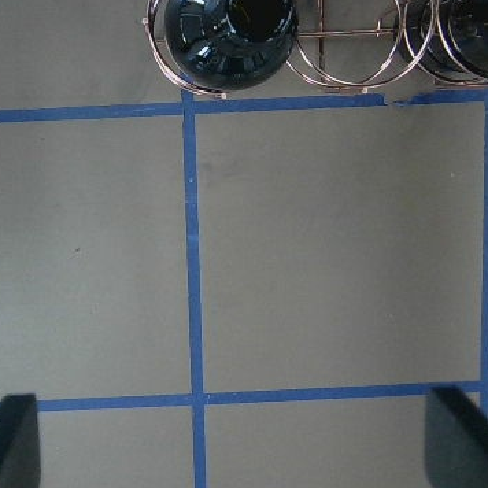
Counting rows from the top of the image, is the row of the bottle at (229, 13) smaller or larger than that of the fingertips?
The row number is smaller for the bottle at (229, 13).
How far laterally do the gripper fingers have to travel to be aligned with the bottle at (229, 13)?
The lateral shift required before the jaws line up with the bottle at (229, 13) is 0.006 m right.
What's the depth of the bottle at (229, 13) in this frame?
From the viewpoint of this photo, the bottle at (229, 13) is 0.237 m away.
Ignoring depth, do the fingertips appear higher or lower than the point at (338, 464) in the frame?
The fingertips are higher in the frame.
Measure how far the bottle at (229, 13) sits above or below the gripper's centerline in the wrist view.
In tool coordinates, the vertical delta from the gripper's pointing axis to the bottle at (229, 13) is 0.110 m up.
